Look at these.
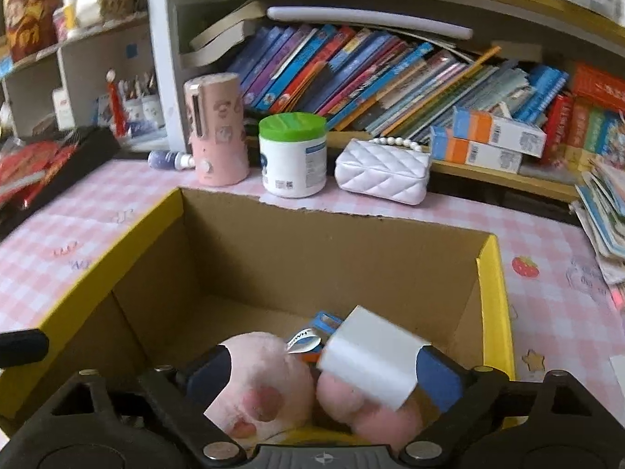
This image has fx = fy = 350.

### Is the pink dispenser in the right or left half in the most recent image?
Left.

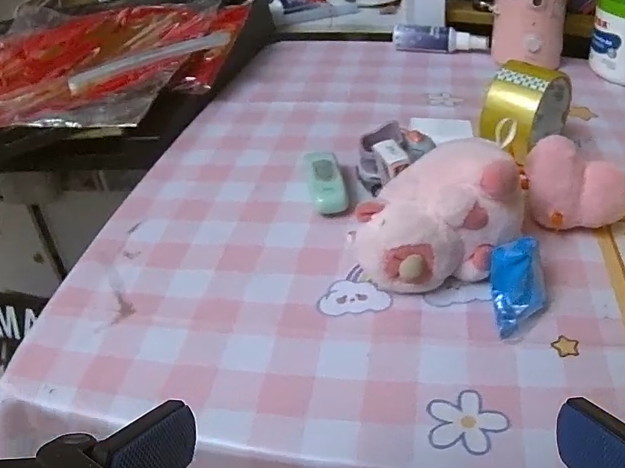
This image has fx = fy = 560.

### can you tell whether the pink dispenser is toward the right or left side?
Right.

